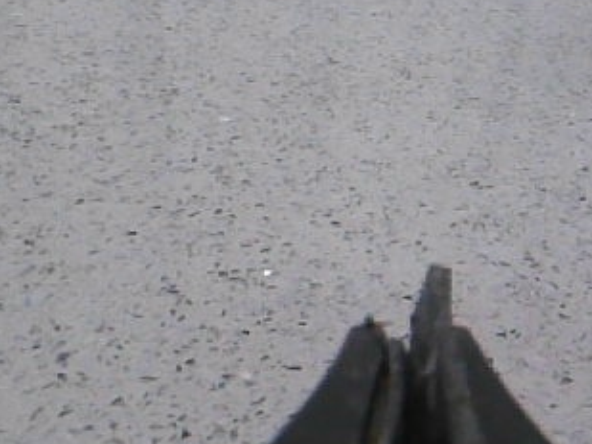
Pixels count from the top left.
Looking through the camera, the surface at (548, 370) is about twenty-two centimetres away.
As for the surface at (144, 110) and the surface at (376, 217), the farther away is the surface at (144, 110).
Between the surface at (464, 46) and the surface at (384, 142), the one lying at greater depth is the surface at (464, 46).
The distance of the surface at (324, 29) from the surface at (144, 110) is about eleven centimetres.
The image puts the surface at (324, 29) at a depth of forty centimetres.
